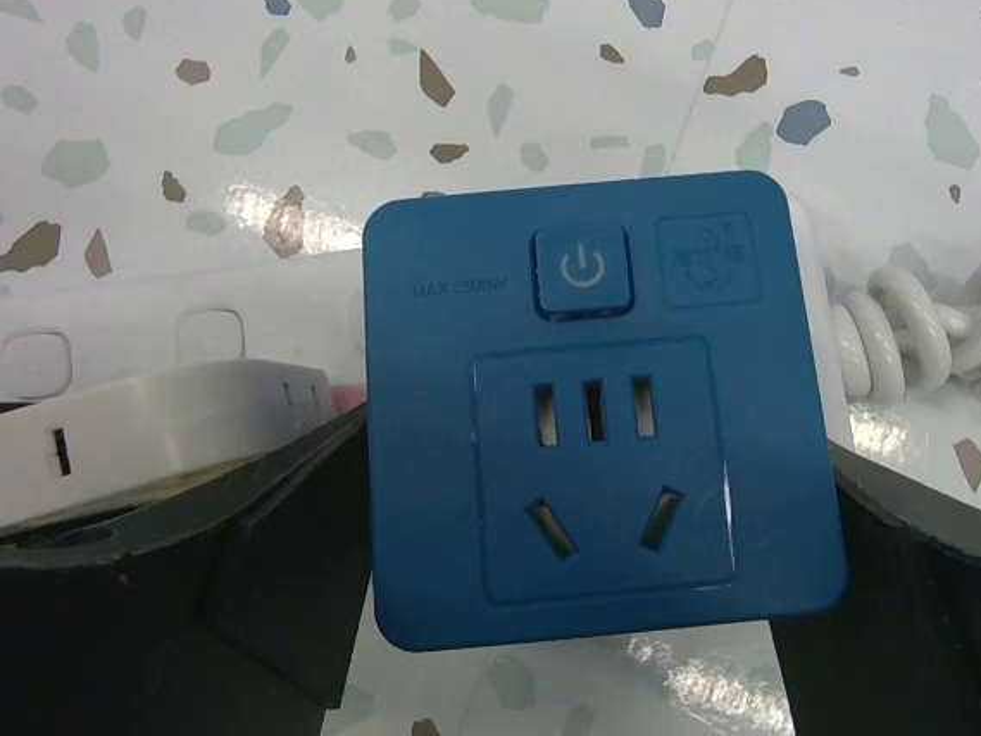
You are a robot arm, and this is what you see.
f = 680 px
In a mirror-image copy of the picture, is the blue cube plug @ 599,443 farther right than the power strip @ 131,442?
No.
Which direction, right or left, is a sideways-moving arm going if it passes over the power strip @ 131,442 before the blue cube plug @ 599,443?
Right.
